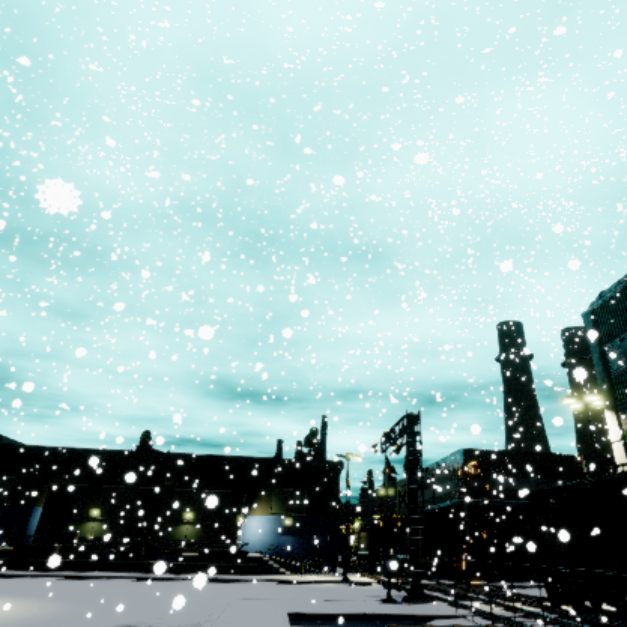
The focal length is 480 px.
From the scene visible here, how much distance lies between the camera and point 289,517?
2176 inches

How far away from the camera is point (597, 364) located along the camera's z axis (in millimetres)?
26612

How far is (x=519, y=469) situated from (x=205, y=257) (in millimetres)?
48578

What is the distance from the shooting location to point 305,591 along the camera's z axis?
33.6 metres

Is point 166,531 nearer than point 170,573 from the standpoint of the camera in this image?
No

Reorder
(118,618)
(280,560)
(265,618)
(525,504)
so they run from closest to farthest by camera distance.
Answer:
(265,618) < (118,618) < (525,504) < (280,560)

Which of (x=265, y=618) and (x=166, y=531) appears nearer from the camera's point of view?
(x=265, y=618)

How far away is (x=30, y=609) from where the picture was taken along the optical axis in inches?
892

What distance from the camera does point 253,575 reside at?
4324cm

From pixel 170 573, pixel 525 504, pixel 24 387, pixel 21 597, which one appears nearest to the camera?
pixel 24 387

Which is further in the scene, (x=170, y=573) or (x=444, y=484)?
(x=444, y=484)

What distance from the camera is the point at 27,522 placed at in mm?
54026

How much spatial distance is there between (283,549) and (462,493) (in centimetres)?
2077

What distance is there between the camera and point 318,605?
2352 centimetres

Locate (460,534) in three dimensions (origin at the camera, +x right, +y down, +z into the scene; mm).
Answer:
(14521, 20940, 47827)

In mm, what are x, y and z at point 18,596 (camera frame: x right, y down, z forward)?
(-14585, 13968, 27661)

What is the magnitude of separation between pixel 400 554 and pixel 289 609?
34.0 m

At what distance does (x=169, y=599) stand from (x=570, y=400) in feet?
78.5

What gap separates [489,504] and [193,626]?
1224 inches

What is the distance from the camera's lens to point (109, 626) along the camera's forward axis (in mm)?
18801

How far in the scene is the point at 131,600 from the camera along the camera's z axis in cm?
2663

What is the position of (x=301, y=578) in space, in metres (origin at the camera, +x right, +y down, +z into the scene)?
(-0.60, 21.19, 42.17)

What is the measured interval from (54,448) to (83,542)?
13510 millimetres
